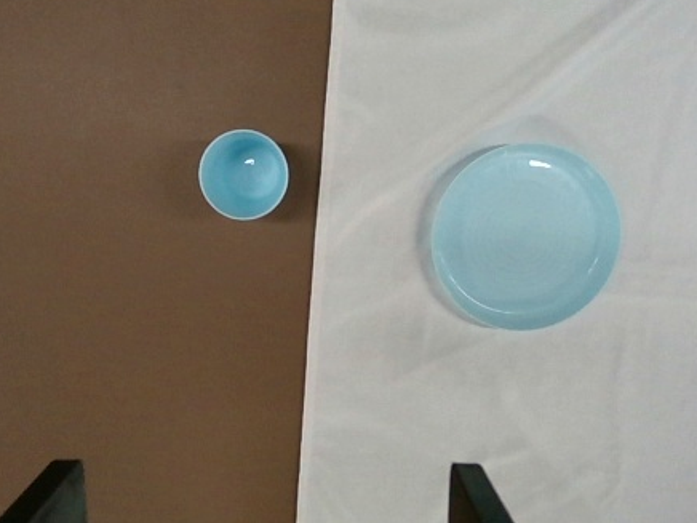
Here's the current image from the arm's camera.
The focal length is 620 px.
How far does point (x=518, y=189) lie from the point of view of this shot? Roughly is fine. Tell me briefly. Answer: Estimated at 0.62m.
From point (x=477, y=11), how far is point (x=426, y=475)? Roughly is fine. Tell me briefly. Answer: ~0.47m
What's the distance to point (x=323, y=443) from the camera position? Roughly is fine. Tell me briefly. Answer: Around 0.65m.
Quick one: depth of point (x=685, y=19)? Roughly is fine. Tell me briefly. Answer: Estimated at 0.60m.
Let me know whether point (x=280, y=227) is farther from the camera than 0.3m. Answer: Yep
I'm wondering how far point (x=518, y=189) is from point (x=293, y=197). Roughly is fine. Tell me briefly. Answer: Roughly 0.22m in a straight line.
depth of point (x=426, y=475)
Roughly is fine. Answer in a sentence. Answer: It's roughly 0.67m from the lens.
